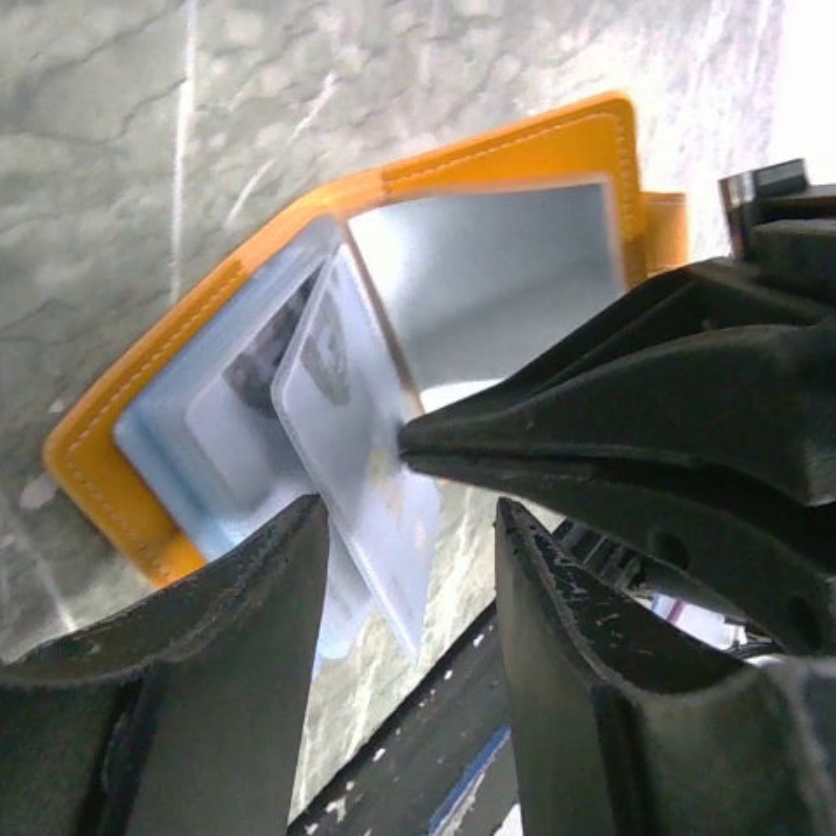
the pale grey-white credit card located at 342,399 horizontal offset from tool tip - Left by 1.7 centimeters
the card holder located at 568,147 ahead of fingertips along the gripper's pointing direction - 8.6 centimeters
sideways offset of the card holder located at 568,147 from fingertips - Right by 3.6 centimeters
end effector approach distance the pale grey-white credit card located at 342,399 - 3.1 centimeters
